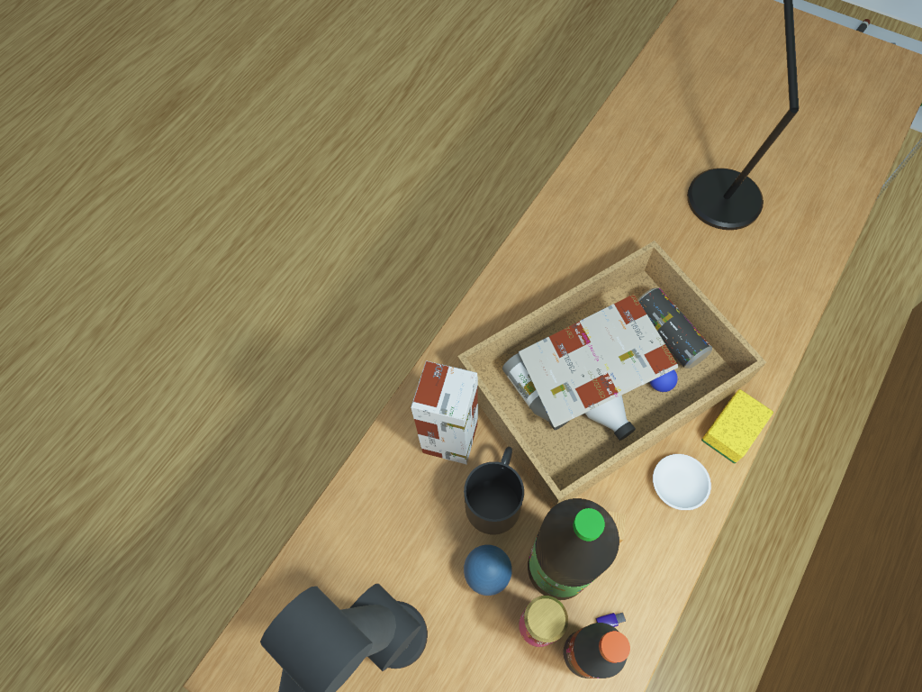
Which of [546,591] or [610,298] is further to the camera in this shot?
[610,298]

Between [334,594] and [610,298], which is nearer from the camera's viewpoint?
[334,594]

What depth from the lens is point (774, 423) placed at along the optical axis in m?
1.817

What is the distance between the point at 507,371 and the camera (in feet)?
3.532

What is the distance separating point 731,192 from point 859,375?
96.5 centimetres

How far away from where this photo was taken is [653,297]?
110.5 centimetres

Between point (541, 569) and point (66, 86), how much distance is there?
2452 mm

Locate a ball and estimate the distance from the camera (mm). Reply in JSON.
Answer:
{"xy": [487, 569], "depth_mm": 921}

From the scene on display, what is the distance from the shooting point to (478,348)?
105.3 centimetres

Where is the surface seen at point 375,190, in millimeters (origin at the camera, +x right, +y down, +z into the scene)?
(-268, -489, 2180)

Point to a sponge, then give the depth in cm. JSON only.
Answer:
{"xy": [737, 426], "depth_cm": 102.6}

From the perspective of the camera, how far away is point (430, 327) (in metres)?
1.966

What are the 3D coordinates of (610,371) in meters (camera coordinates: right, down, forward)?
(0.216, 0.037, 0.998)

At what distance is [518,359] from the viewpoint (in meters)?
1.067

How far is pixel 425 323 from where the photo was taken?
1.971 metres

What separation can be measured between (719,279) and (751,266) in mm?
64

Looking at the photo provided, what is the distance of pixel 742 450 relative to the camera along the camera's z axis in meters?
1.010

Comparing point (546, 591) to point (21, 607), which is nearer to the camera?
point (546, 591)

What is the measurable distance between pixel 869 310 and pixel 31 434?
2331mm
